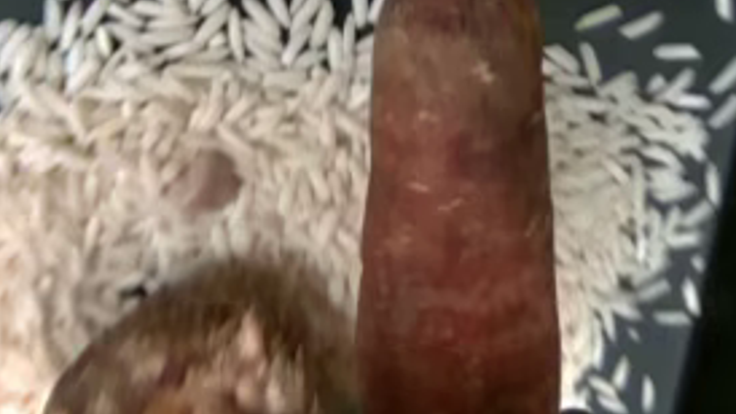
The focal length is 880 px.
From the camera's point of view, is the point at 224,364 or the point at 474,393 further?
the point at 224,364

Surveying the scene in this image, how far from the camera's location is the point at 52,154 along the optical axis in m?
0.122

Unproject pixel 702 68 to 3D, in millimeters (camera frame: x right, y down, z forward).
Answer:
(51, -21, 128)

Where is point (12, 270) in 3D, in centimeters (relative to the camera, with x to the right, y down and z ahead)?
(-4.9, 0.8, 12.8)

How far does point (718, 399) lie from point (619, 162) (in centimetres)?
4.9

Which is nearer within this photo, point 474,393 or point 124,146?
point 474,393

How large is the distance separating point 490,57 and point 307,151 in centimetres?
5.4

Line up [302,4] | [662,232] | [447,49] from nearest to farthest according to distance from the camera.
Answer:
[447,49], [302,4], [662,232]

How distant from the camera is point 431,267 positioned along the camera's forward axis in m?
0.078

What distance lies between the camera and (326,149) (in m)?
0.126

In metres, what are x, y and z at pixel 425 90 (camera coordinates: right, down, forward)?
(0.005, -0.010, 0.076)

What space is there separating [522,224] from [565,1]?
0.179 feet

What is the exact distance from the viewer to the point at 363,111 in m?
0.124

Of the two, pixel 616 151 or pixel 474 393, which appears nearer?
pixel 474 393

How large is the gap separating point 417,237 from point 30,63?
0.213 feet

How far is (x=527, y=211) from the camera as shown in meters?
0.078

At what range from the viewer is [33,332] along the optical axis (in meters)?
0.132

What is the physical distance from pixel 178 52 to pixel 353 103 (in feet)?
0.080

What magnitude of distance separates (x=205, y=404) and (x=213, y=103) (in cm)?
4.0

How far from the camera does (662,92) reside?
0.128 meters

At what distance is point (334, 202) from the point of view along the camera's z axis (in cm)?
12.9

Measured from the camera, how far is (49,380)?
0.136 metres

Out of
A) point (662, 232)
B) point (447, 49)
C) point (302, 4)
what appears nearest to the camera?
point (447, 49)
